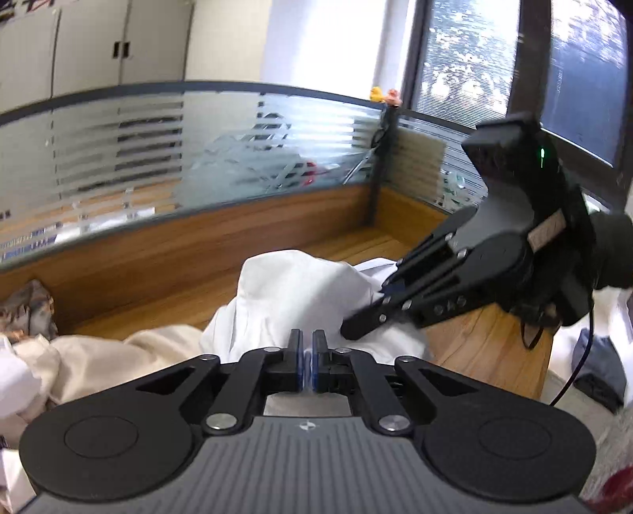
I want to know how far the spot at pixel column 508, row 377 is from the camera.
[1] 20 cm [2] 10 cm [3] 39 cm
3

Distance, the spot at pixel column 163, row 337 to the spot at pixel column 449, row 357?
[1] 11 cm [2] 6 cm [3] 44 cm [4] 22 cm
3

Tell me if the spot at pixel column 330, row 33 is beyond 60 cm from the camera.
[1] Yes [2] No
1

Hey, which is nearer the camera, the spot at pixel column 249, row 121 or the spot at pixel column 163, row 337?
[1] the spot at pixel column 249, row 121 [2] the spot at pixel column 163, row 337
2

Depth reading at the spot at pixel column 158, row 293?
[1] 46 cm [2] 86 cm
1

